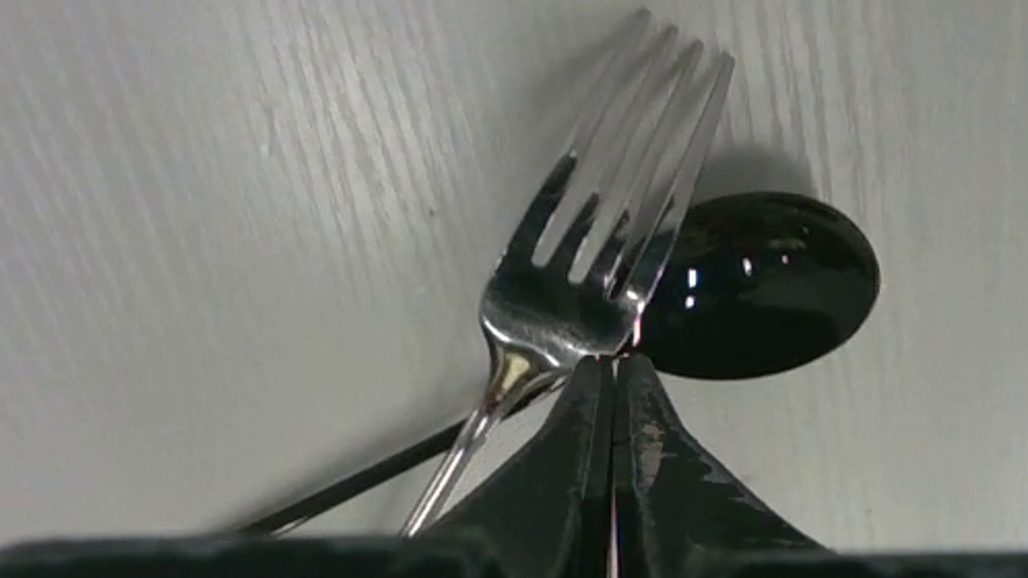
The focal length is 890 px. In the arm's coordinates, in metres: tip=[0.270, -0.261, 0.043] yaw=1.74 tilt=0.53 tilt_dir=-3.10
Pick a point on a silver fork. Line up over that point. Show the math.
Silver fork: at (560, 316)
Going straight down, the gripper lands at: (604, 298)
Offset right in the picture ≈ -0.009 m
Offset up in the picture ≈ 0.009 m (measured parallel to the ground, though from here the point appears below the landing spot)
Picture right, in the arm's axes = (cos(yaw), sin(yaw)) = (cos(1.74), sin(1.74)) = (-0.168, 0.986)
Picture up, in the arm's axes = (-sin(yaw), cos(yaw)) = (-0.986, -0.168)
Move = offset right · picture right + offset up · picture up = -0.009 · (-0.168, 0.986) + 0.009 · (-0.986, -0.168) = (-0.007, -0.010) m
Goal = tip + move = (0.270, -0.261) + (-0.007, -0.010) = (0.263, -0.271) m
Length of the move = √((-0.007)² + (-0.010)²) = 0.012 m
Lined up to begin with (within 0.02 m)? 0.012 < 0.02, so yes
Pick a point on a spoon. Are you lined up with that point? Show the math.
Spoon: at (768, 292)
Going straight down, the gripper lands at: (604, 298)
Offset right in the picture ≈ 0.028 m
Offset up in the picture ≈ 0.009 m
Picture right, in the arm's axes = (cos(yaw), sin(yaw)) = (cos(1.74), sin(1.74)) = (-0.168, 0.986)
Picture up, in the arm's axes = (-sin(yaw), cos(yaw)) = (-0.986, -0.168)
Move = offset right · picture right + offset up · picture up = 0.028 · (-0.168, 0.986) + 0.009 · (-0.986, -0.168) = (-0.014, 0.026) m
Goal = tip + move = (0.270, -0.261) + (-0.014, 0.026) = (0.256, -0.235) m
Length of the move = √((-0.014)² + 0.026²) = 0.030 m
Lined up (within 0.02 m)? 0.030 ≥ 0.02, so no
